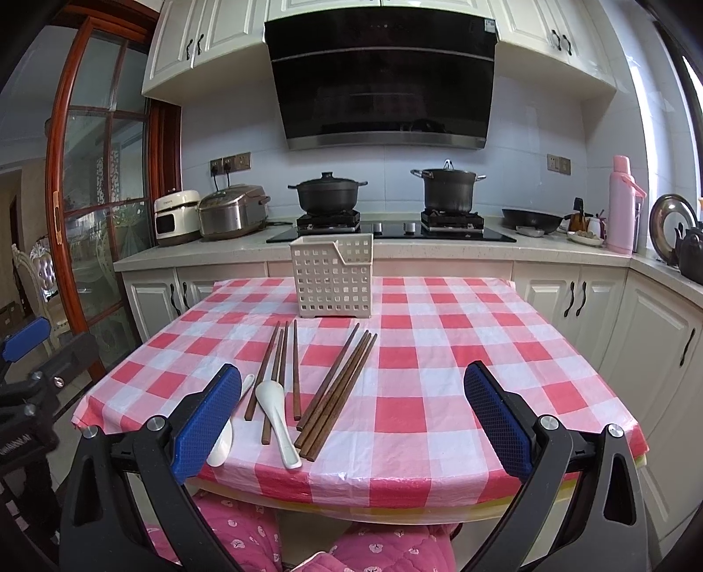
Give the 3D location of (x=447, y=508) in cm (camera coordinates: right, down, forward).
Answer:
(9.7, 22.2, 19.8)

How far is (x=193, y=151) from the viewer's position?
121.0 centimetres

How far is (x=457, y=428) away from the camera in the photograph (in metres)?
0.25

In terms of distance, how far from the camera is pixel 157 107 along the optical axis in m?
1.00

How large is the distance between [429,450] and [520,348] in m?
0.25

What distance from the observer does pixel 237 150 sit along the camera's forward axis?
1.20 metres

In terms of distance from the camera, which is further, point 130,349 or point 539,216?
point 130,349

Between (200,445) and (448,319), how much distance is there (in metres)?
0.48

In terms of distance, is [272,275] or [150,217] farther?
[150,217]

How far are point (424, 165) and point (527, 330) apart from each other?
0.99 m

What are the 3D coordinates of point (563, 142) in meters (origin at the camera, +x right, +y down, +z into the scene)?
(1.155, -0.814, 0.983)

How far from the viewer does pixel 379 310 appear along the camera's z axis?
1.777ft

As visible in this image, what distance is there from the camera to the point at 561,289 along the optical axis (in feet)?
2.35

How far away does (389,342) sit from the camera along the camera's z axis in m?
0.43

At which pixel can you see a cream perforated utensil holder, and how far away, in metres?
(333, 277), 0.489 metres

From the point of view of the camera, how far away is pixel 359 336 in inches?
17.73

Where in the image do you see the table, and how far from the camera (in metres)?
(440, 396), 0.300 metres

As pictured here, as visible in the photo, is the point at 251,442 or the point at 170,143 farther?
the point at 170,143

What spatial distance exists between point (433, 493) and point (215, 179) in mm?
1572
